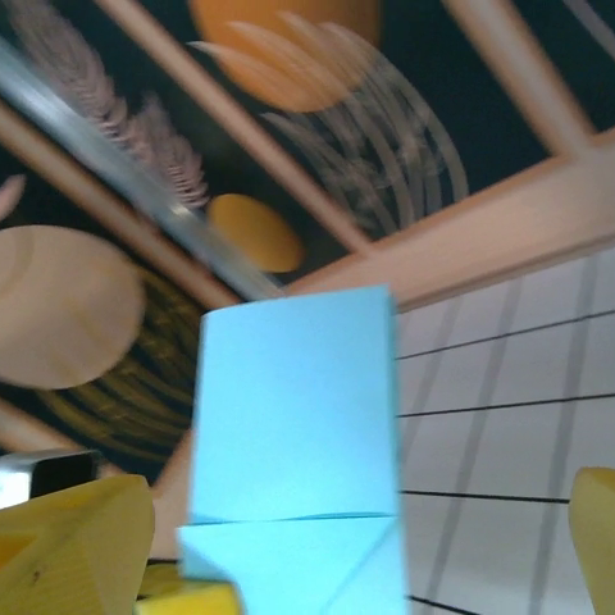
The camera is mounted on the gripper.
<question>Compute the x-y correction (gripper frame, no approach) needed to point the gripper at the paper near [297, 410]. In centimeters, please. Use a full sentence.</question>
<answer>To center the paper near [297, 410] on the tool axis, the gripper moves 2.4 centimeters to the left and 6.4 centimeters down.</answer>
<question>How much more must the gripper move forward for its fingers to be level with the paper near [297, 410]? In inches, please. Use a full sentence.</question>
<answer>Counting only the direction the gripper points, the paper near [297, 410] is ahead of the jaw tips by 4.3 inches.</answer>
